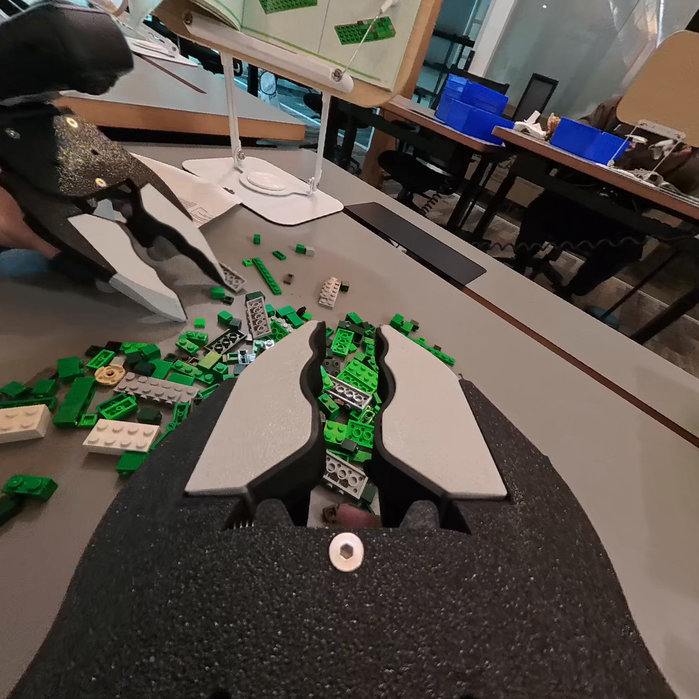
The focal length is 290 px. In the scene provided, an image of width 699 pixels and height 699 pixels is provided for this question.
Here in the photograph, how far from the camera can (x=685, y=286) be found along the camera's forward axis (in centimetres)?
285.9

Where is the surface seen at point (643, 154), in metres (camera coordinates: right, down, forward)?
(1.159, -0.770, 1.158)

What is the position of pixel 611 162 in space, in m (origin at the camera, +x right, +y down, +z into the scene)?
(1.052, -0.754, 1.180)

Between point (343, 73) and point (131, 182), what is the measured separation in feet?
0.896

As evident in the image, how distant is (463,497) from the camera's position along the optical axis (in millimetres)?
62

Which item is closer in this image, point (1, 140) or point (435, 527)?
point (435, 527)

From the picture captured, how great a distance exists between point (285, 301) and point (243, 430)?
0.239m

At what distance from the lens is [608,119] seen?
1454 millimetres

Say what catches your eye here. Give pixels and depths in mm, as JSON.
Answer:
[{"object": "instruction stand", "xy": [264, 189], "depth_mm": 458}]

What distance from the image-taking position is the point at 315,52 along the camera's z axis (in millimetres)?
348

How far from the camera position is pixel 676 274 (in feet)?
9.693

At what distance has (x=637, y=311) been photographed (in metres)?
2.536

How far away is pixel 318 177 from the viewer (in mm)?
482

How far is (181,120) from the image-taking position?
1.644 ft

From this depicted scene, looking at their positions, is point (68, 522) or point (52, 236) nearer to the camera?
point (68, 522)

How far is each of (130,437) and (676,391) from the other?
1.923 feet

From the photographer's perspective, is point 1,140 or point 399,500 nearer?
point 399,500

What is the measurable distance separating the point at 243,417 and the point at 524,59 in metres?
4.170
